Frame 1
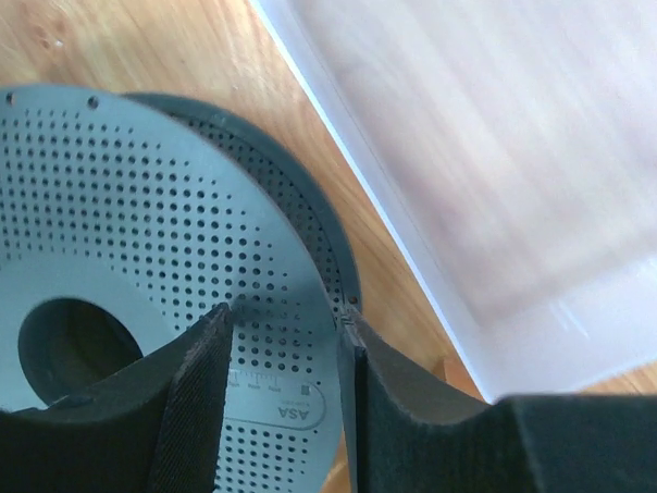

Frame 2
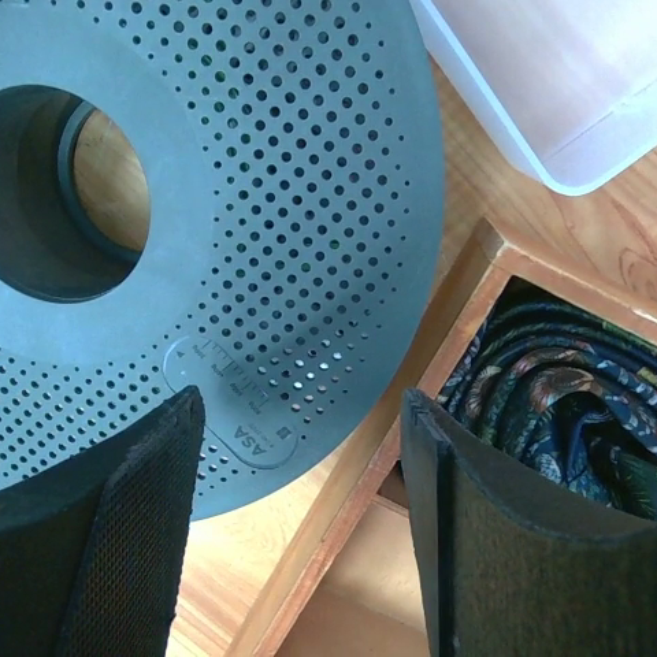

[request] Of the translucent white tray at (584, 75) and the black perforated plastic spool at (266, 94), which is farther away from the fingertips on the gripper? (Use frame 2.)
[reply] The translucent white tray.
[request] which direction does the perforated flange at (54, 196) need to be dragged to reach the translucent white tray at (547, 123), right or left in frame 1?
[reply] Right.
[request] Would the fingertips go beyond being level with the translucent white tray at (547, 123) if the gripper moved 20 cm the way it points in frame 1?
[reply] Yes.
